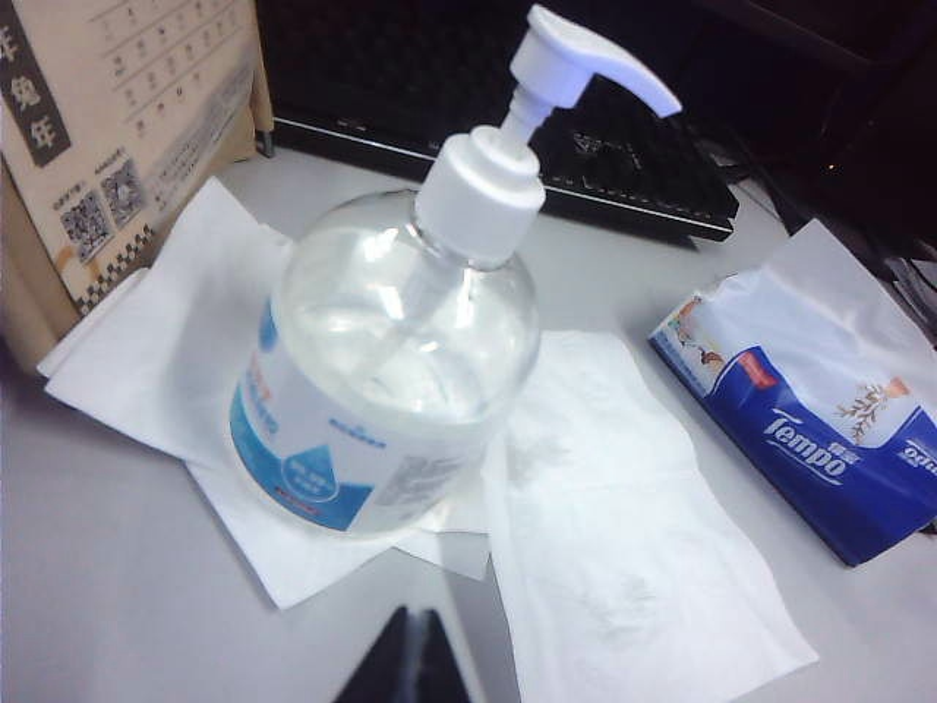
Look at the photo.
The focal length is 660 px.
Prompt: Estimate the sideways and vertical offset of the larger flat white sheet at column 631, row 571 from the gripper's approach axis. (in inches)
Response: Right by 2.7in, down by 5.1in.

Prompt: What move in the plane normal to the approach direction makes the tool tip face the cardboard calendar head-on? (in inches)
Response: Left by 4.3in, up by 1.5in.

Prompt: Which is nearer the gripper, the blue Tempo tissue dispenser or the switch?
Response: The switch.

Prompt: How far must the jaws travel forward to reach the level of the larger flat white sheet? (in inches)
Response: 5.2in.

